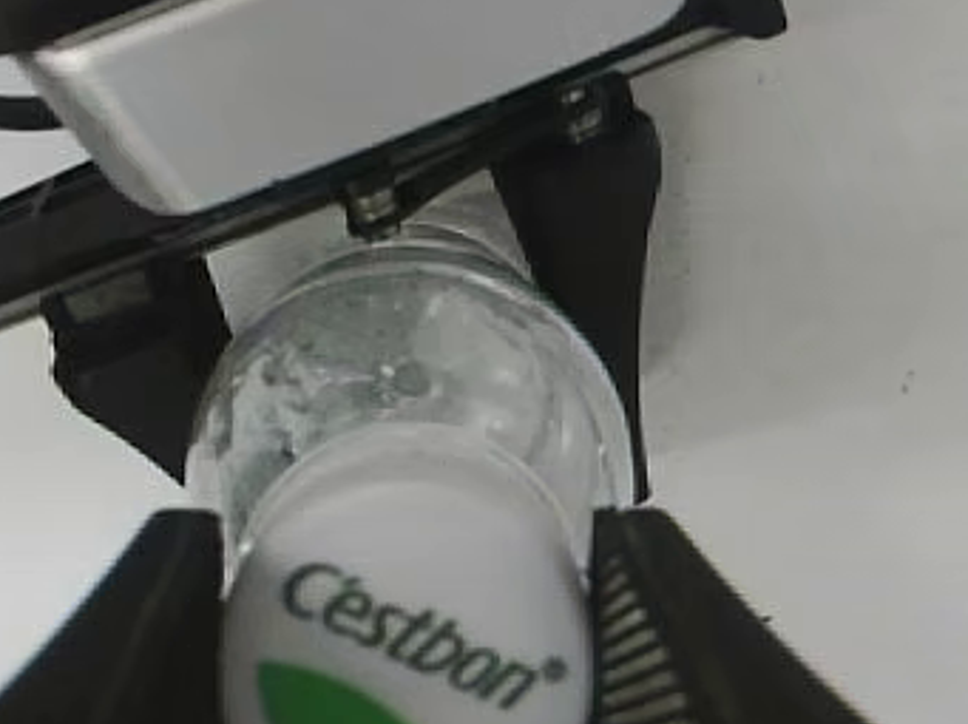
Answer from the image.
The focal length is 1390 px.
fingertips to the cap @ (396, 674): 1.5 centimetres
